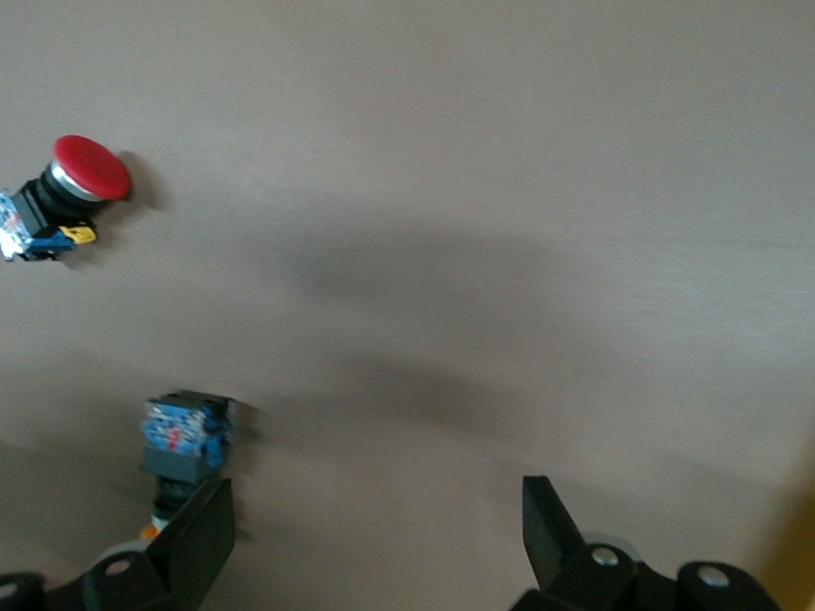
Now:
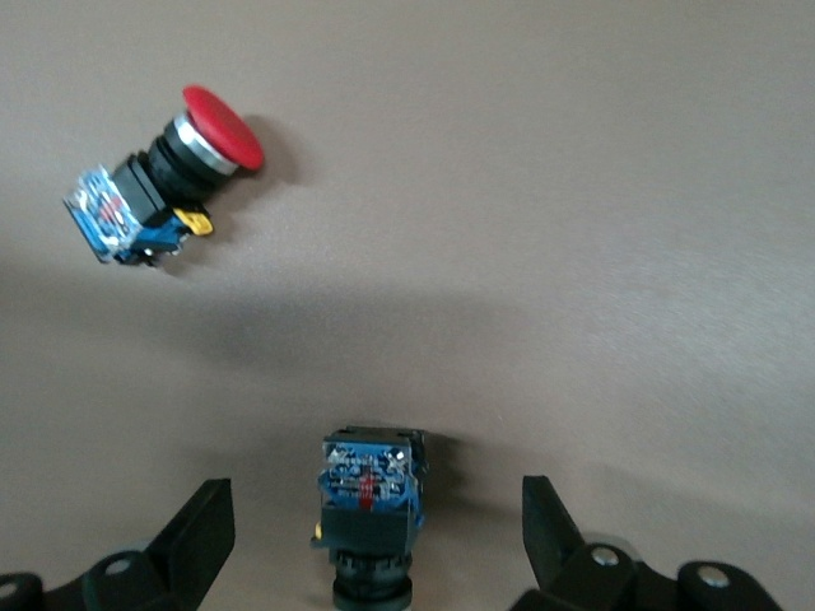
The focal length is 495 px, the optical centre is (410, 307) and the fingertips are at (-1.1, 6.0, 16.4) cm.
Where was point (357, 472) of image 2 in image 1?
[167, 425]
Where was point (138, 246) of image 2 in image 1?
[34, 250]
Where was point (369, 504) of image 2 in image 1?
[173, 447]
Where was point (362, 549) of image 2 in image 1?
[168, 476]
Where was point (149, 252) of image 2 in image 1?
[51, 252]
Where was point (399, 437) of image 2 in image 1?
[204, 403]
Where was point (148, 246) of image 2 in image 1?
[45, 249]
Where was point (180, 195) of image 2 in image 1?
[62, 215]
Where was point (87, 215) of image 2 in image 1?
out of view
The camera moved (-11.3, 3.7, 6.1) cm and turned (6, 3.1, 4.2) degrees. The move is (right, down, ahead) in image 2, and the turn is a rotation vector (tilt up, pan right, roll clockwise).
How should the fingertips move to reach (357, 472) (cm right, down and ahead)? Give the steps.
Match in image 1: (167, 425)
Lens distortion: small
Corrected for the turn = (167, 425) rotated by (-6, -3.1, -4.2) degrees = (136, 506)
Disparity in x = 136 - 357 = -221 px
Pixels from centre = 136 - 410 = -274 px
Depth = (focal length * move right - pixels from centre * move ahead) / disparity = (495 * (-11.3) - (-274) * 6.1) / (-221) = (-5593.5 - (-1671.4)) / (-221) = -3922.1 / (-221) = 17.7 cm
Right of the camera = (x - centre x) * depth / focal length = (357 - 410) * 17.7 / 495 = -1.9 cm
Down from the camera = (y - centre y) * depth / focal length = (472 - 307) * 17.7 / 495 = 5.9 cm
Offset = (right, down, depth) - fingertips = (-1.9, 5.9, 17.7) - (-1.1, 6.0, 16.4) = (-0.8, -0.1, 1.3) cm
Would closing now pinch that exact spot? maybe
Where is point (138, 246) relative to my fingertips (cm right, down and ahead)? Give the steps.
Match in image 1: (34, 250)
Lens distortion: small
Corrected for the turn = (34, 250) rotated by (-6, -3.1, -4.2) degrees = (-10, 330)
Disparity in x = -10 - 138 = -148 px
Pixels from centre = -10 - 410 = -420 px
Depth = (focal length * move right - pixels from centre * move ahead) / disparity = (495 * (-11.3) - (-420) * 6.1) / (-148) = (-5593.5 - (-2562)) / (-148) = -3031.5 / (-148) = 20.5 cm
Right of the camera: about -11.4 cm
Down from the camera: about -2.6 cm
Offset = (right, down, depth) - fingertips = (-11.4, -2.6, 20.5) - (-1.1, 6.0, 16.4) = (-10.3, -8.6, 4.1) cm
Would closing now pinch that exact spot? no
